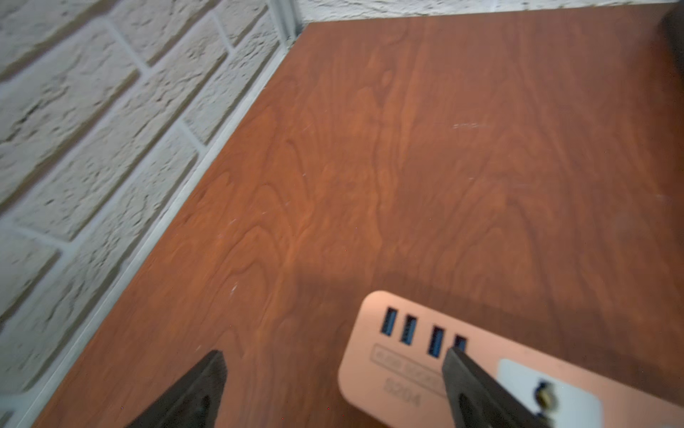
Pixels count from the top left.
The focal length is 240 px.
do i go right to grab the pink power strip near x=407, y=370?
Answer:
yes
